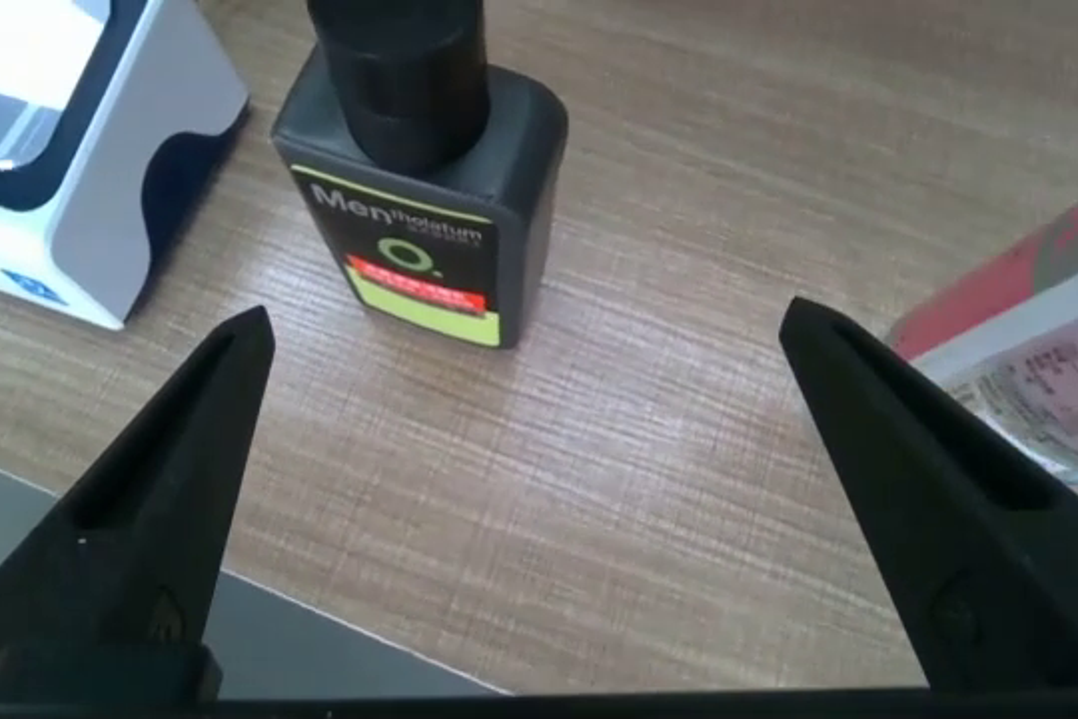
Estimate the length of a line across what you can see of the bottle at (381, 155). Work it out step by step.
Physical size ≈ 6.1 cm
Edge pixels: (272, 137), (554, 185)
Size in pixels = √((554 - 272)² + (185 - 137)²) = 286 px
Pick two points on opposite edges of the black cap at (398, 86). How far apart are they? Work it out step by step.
Physical size ≈ 2.8 cm
Edge pixels: (336, 86), (486, 86)
Size in pixels = 486 - 336 = 150 px
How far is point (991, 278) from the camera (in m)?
0.147
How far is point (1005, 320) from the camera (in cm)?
13.6
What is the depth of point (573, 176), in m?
0.242
